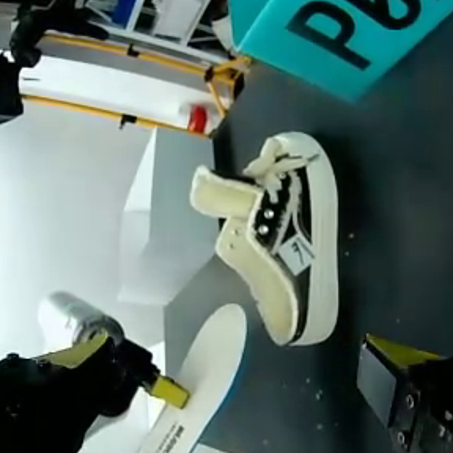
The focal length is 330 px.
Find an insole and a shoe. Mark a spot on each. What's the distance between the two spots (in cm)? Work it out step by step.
Insole: at (197, 398), depth ≈ 31.7 cm
Shoe: at (287, 238), depth ≈ 33.9 cm
Offset across the image ≈ 19.4 cm
Depth offset = 33.9 - 31.7 = 2.2 cm
Straight-line distance = √(offset across the image² + depth offset²) = √(19.4² + 2.2²) = 19.5 cm
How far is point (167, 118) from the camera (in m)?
2.391
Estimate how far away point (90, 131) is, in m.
1.949
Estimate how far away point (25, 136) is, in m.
1.725
